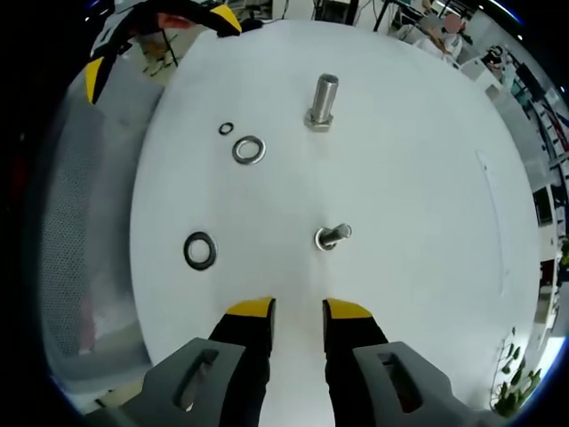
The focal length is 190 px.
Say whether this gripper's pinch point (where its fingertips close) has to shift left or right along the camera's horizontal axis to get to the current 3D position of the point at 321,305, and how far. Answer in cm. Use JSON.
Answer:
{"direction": "right", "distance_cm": 2.3}

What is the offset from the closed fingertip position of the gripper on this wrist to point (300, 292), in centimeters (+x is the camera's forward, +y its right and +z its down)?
(3.2, 0.4, 0.4)

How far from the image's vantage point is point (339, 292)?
159 mm

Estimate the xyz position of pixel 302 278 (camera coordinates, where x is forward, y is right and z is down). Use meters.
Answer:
(0.161, 0.010, 0.054)

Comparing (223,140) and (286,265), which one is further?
(223,140)

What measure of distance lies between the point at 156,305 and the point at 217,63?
0.368 meters

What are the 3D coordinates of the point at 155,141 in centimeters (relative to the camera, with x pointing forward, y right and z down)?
(18.6, -17.9, -10.0)

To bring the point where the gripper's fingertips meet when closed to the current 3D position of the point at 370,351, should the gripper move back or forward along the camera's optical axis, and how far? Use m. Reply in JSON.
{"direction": "back", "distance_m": 0.071}

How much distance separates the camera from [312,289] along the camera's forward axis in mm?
159

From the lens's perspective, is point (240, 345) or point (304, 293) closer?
point (240, 345)

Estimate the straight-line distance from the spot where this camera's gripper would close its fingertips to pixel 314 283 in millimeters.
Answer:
38

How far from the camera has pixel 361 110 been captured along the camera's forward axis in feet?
0.685

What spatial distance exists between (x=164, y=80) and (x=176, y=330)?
388 mm

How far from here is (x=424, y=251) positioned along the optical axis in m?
0.172

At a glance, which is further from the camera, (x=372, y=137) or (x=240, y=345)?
(x=372, y=137)

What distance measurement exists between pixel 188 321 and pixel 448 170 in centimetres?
37.8

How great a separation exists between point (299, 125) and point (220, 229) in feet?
0.459

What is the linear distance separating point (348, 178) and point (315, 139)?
5.7 centimetres

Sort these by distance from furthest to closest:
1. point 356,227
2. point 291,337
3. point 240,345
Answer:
point 356,227
point 291,337
point 240,345

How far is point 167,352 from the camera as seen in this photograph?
13.3cm

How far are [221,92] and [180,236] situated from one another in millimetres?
198

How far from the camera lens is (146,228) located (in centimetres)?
16.2

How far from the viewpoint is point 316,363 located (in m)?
0.142

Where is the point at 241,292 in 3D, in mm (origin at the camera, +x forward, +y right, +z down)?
(155, -45, 66)

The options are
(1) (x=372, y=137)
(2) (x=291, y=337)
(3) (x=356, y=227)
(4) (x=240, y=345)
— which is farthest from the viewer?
(1) (x=372, y=137)

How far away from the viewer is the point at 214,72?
8.64 inches

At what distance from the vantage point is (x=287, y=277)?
0.160m
